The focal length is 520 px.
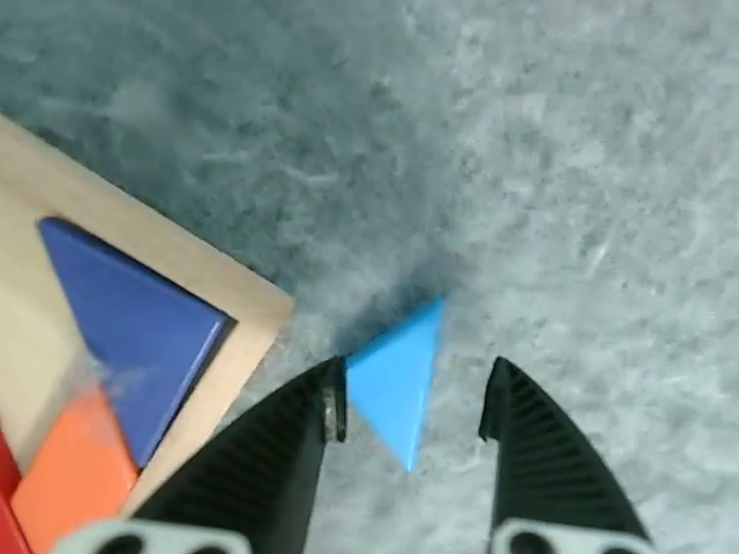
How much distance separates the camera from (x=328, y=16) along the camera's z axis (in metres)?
0.12

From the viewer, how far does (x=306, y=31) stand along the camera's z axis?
0.12 m

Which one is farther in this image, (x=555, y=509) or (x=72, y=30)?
(x=72, y=30)

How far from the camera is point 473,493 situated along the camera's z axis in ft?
0.50

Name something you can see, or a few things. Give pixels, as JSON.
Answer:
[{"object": "light blue triangle", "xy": [398, 375]}]

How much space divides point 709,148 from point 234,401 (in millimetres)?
138

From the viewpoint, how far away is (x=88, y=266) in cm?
12.4

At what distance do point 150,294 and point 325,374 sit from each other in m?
0.05

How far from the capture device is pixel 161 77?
0.12m

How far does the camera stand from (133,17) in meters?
0.12

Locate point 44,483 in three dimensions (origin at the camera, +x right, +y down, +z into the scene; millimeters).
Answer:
(-89, 54, 136)

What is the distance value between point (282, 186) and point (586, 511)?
0.10 m

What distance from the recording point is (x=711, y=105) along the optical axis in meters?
0.13

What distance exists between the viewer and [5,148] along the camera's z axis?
118 mm

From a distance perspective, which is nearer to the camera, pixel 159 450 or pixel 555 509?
pixel 555 509

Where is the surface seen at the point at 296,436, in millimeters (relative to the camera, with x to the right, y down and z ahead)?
(-16, 30, 97)

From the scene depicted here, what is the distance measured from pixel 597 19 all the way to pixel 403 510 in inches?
5.52
